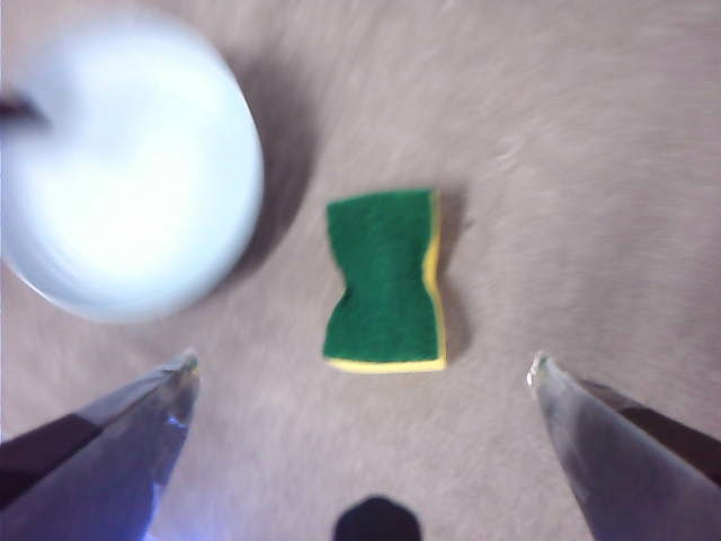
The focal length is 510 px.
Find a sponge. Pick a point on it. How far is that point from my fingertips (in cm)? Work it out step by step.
Where the fingertips would meet: pixel (369, 367), depth ≈ 13.4 cm
Sponge: pixel (385, 281), depth ≈ 28.1 cm
Ahead = object depth - fingertip depth = 28.1 - 13.4 = 14.7 cm
Right of the fingertips ≈ 0.9 cm
Down from the fingertips ≈ -1.9 cm
Straight-line distance = sqrt(ahead^2 + right^2 + down^2) = sqrt(14.7^2 + 0.9^2 + (-1.9)^2) = 14.8 cm
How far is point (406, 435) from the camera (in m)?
0.29
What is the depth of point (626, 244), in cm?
27.5
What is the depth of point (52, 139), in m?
0.38
